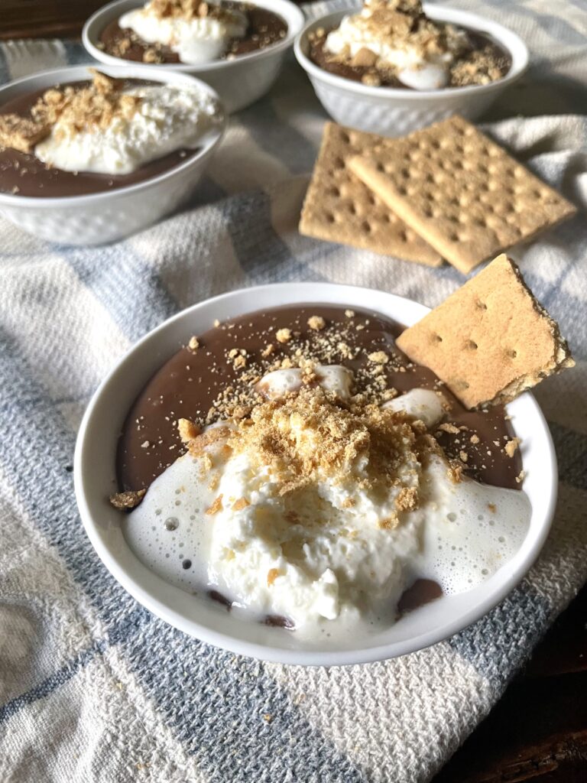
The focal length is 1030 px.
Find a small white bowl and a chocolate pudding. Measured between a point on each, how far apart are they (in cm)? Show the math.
Small white bowl: pixel (215, 615), depth: about 24.9 cm
Chocolate pudding: pixel (232, 386), depth: about 29.6 cm
Difference in the image plane: about 5.5 cm
Depth difference = 29.6 - 24.9 = 4.7 cm
Straight-line distance = sqrt(difference in the image plane^2 + depth difference^2) = sqrt(5.5^2 + 4.7^2) = 7.2 cm
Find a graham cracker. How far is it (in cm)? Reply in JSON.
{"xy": [459, 191], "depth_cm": 37.5}
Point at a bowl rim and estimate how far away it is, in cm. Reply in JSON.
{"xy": [277, 651], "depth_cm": 23.9}
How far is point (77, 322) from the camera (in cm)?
35.5
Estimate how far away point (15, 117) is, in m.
0.375
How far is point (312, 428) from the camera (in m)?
0.267
